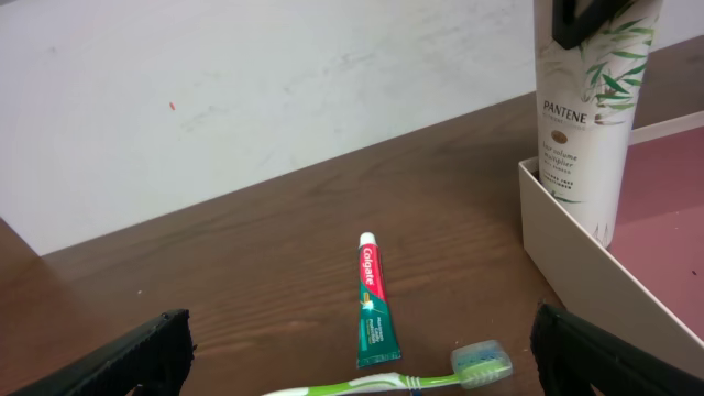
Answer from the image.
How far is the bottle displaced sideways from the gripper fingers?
Right 12.8 cm
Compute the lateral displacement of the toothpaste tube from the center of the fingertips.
Right 1.8 cm
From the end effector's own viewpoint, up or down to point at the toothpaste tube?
Down
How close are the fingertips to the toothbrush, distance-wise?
18.0 cm
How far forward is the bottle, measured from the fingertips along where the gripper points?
13.7 cm
